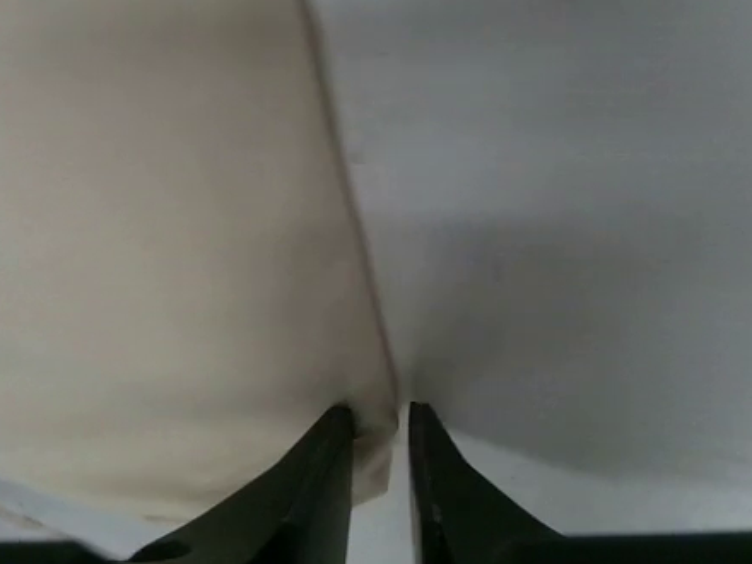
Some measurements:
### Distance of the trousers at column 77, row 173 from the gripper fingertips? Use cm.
9.1

